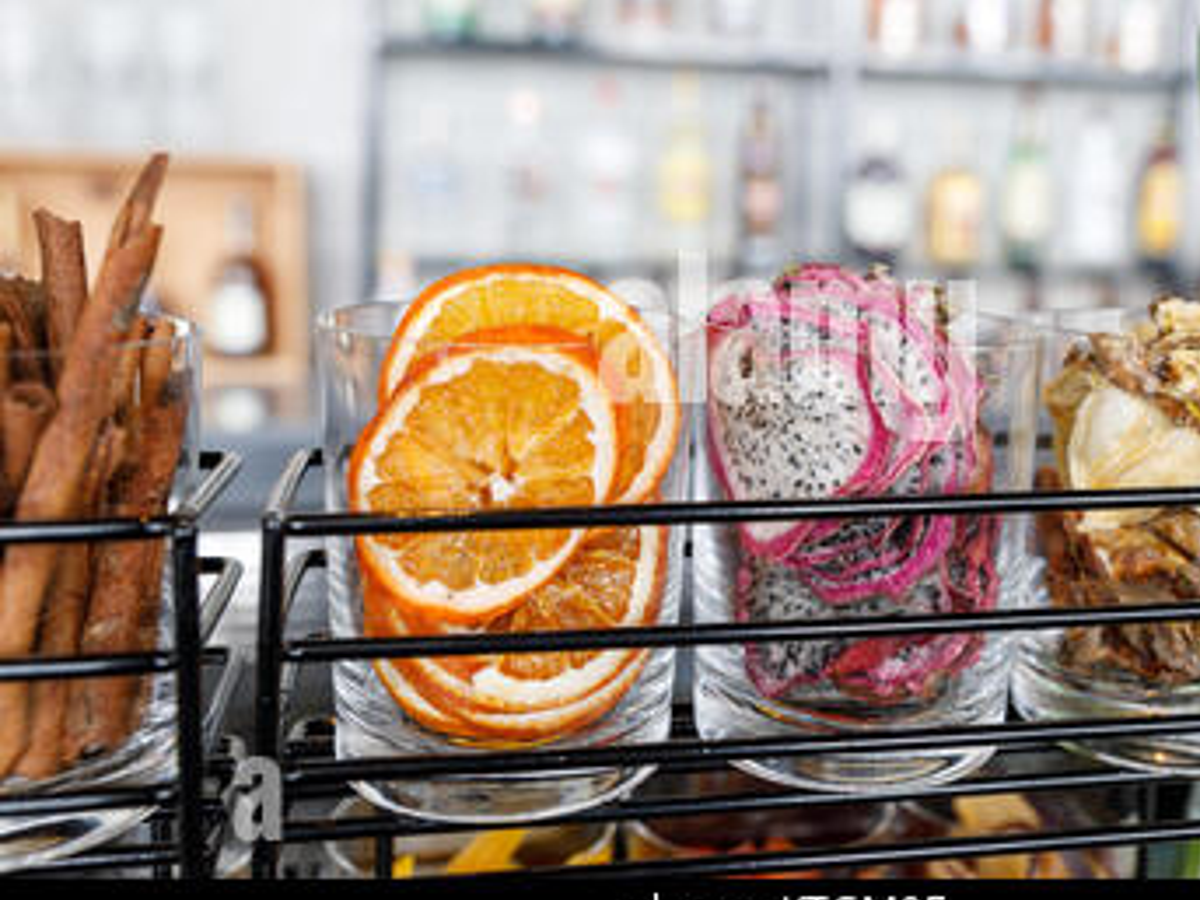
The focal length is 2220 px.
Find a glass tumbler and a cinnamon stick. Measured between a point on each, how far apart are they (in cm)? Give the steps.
Glass tumbler: at (477, 558), depth ≈ 46.1 cm
Cinnamon stick: at (131, 562), depth ≈ 45.8 cm
Gap in the image plane ≈ 7.1 cm
Depth gap = 46.1 − 45.8 = 0.3 cm
Distance = √(gap in the image plane² + depth gap²) = √(7.1² + 0.3²) = 7.1 cm
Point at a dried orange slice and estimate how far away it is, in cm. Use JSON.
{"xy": [551, 607], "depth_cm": 47.4}
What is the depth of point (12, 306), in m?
0.456
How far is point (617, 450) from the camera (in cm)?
47.1
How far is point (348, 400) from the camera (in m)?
0.476
